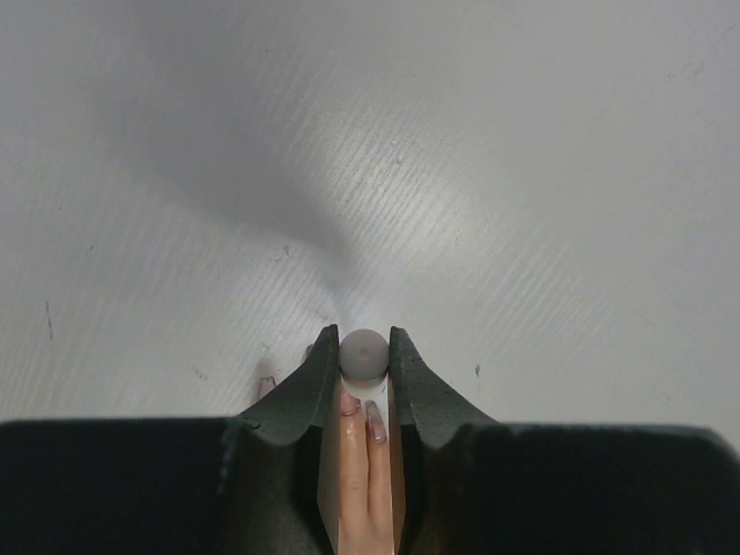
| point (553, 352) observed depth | 0.228 metres |
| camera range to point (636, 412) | 0.265 metres |
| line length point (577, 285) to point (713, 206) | 0.072 metres |
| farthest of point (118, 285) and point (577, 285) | point (577, 285) |
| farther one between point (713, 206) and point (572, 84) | point (713, 206) |
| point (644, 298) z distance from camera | 0.225 metres |
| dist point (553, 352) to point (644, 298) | 0.052 metres |
